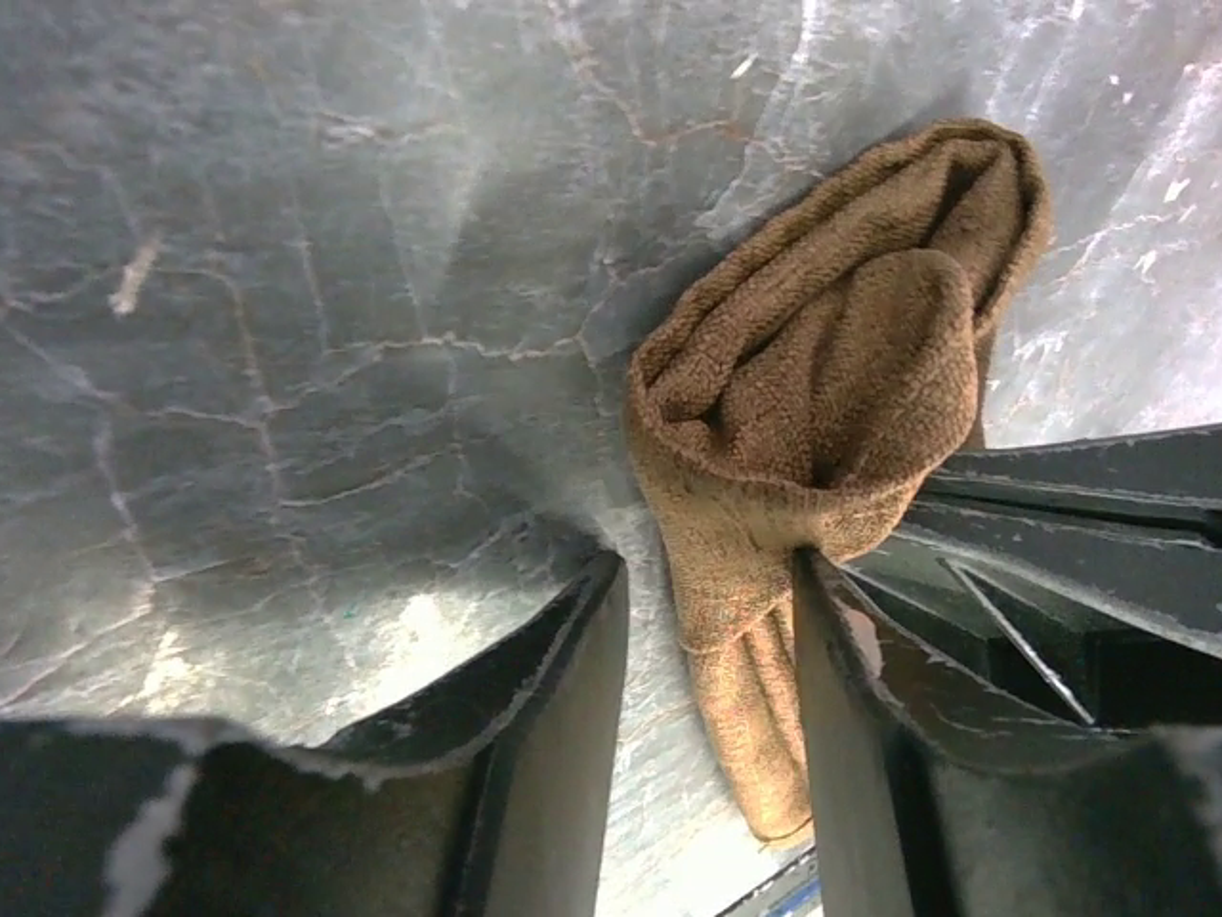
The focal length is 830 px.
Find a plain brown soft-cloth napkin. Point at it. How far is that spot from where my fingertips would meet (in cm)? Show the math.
Where the fingertips would meet: at (705, 564), depth ≈ 14.9 cm
Plain brown soft-cloth napkin: at (806, 373), depth ≈ 13.3 cm
Ahead = object depth − fingertip depth = 13.3 − 14.9 = -1.6 cm
Right of the fingertips ≈ 1.7 cm
Down from the fingertips ≈ -3.3 cm
Straight-line distance = √(ahead² + right² + down²) = √((-1.6)² + 1.7² + (-3.3)²) = 4.0 cm
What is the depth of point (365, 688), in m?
0.125
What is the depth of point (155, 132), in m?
0.067
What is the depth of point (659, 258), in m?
0.113
